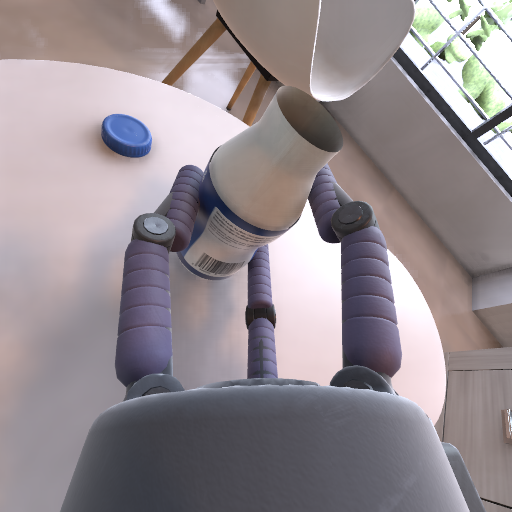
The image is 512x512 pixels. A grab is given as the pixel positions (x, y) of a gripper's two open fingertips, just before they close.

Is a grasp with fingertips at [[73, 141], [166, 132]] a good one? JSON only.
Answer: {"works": true}

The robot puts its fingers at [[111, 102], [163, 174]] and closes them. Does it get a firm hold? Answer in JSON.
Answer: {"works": true}

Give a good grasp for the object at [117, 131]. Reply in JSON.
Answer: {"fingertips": [[82, 126], [165, 149]]}

